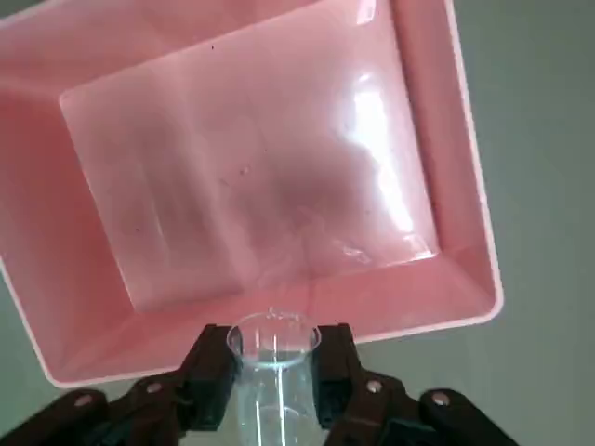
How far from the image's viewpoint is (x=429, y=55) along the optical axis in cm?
22.4

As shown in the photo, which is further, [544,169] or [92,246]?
[92,246]

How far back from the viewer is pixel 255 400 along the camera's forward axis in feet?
0.419

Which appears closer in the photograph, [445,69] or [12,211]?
[445,69]

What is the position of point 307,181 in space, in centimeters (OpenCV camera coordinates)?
(0.6, -3.9, 30.8)

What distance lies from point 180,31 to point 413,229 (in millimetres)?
242

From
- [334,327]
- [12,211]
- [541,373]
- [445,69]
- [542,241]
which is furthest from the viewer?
[541,373]

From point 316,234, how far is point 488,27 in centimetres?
20.7

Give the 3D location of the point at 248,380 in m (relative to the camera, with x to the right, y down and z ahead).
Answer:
(-0.018, 0.054, 0.126)

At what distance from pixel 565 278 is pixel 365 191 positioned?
7.15 inches

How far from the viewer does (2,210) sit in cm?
25.5

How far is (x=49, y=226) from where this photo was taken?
28.9 centimetres

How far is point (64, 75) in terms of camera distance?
291 mm

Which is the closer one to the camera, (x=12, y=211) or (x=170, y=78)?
(x=12, y=211)

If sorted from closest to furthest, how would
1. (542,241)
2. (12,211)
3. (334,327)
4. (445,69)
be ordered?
1. (334,327)
2. (445,69)
3. (12,211)
4. (542,241)

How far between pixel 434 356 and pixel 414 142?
19.3 cm

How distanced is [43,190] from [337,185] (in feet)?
0.791

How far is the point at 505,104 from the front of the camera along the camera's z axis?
10.85 inches

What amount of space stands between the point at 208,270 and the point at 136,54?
0.193m

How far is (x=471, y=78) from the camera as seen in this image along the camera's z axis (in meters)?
0.275

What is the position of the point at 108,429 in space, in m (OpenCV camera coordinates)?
(-0.048, 0.051, 0.089)

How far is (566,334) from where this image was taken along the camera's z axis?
30.7 cm

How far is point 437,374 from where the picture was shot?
13.05 inches
